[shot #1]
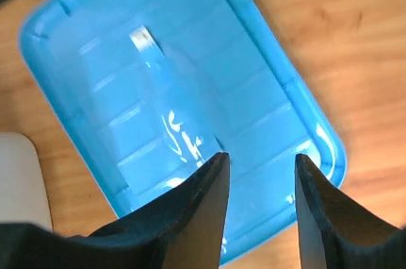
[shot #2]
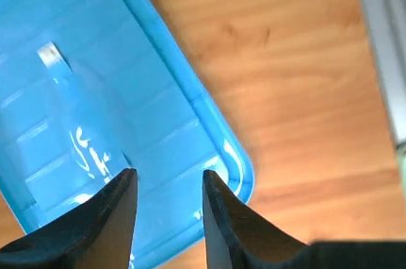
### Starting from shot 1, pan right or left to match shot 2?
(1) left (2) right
(2)

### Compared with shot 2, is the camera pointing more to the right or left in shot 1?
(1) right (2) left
(2)

